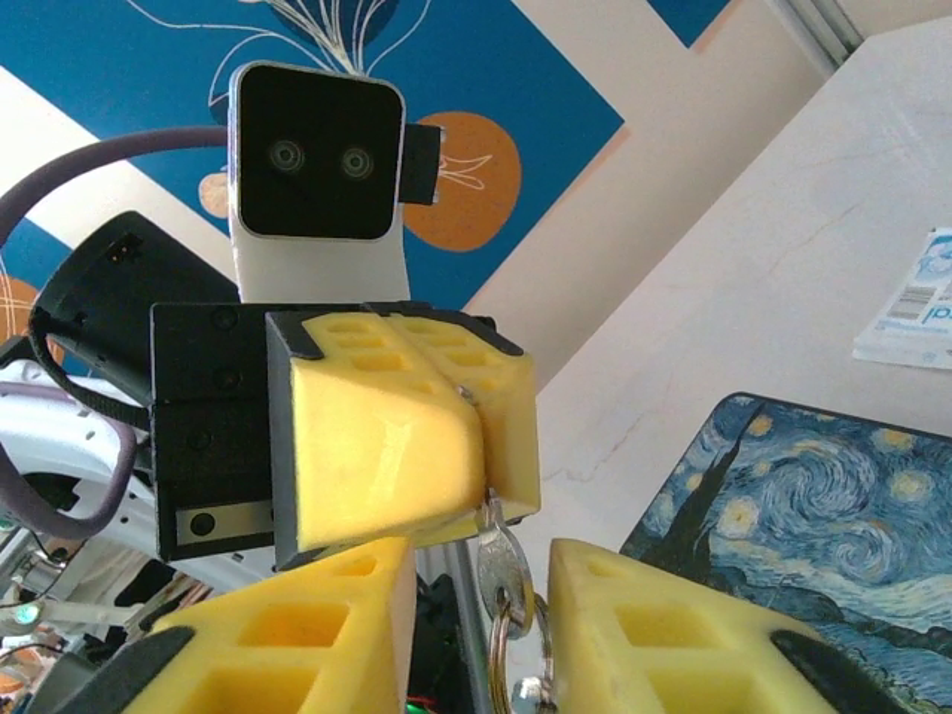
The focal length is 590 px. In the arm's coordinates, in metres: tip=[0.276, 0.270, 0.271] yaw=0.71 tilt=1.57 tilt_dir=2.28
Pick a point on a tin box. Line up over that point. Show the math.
Tin box: at (811, 506)
Where the gripper would land: (481, 565)
Gap right in the image ≈ 0.026 m
Gap up in the image ≈ 0.137 m
Image right, in the arm's axes = (cos(yaw), sin(yaw)) = (cos(0.71), sin(0.71)) = (0.758, 0.652)
Image up, in the arm's axes = (-sin(yaw), cos(yaw)) = (-0.652, 0.758)
Move = gap right × image right + gap up × image up = 0.026 × (0.758, 0.652) + 0.137 × (-0.652, 0.758) = (-0.070, 0.121) m
New position = tip + move = (0.276, 0.270) + (-0.070, 0.121) = (0.206, 0.391) m
Distance to move = √((-0.070)² + 0.121²) = 0.140 m
Lined up before the move (within 0.02 m)? 0.140 ≥ 0.02, so no
